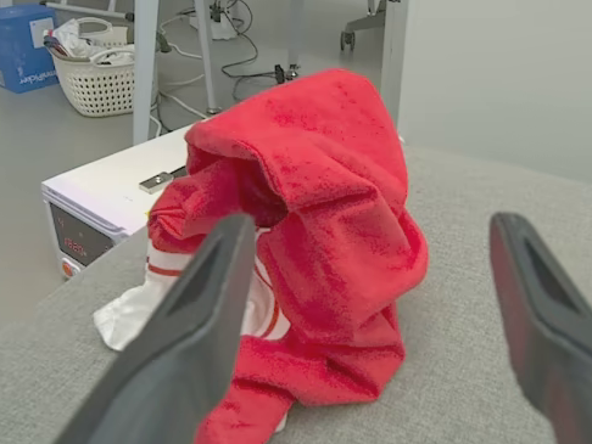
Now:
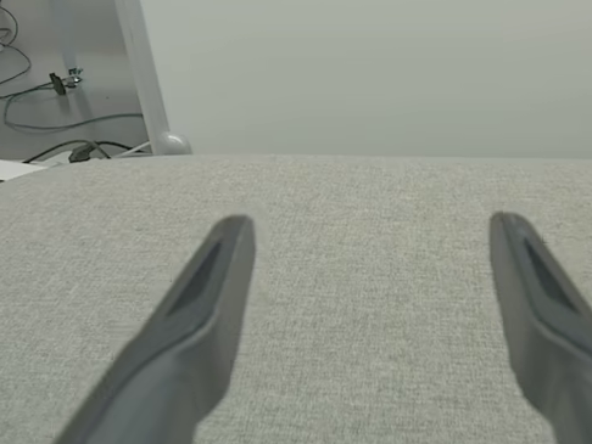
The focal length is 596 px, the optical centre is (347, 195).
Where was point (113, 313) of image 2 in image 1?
hidden
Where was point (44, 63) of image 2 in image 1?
[270, 55]
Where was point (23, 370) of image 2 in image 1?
hidden
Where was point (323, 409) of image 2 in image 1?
hidden
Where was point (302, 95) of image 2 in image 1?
[522, 125]
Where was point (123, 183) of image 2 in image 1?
hidden
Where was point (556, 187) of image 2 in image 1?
out of view
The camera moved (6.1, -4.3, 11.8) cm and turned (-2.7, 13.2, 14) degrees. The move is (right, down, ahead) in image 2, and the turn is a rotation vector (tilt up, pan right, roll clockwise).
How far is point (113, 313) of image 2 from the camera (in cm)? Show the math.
Match in image 1: hidden, so can't triangulate
Depth by eye ≈ 27.3 cm
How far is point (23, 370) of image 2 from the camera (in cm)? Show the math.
Match in image 1: hidden, so can't triangulate
Depth by eye ≈ 24.8 cm
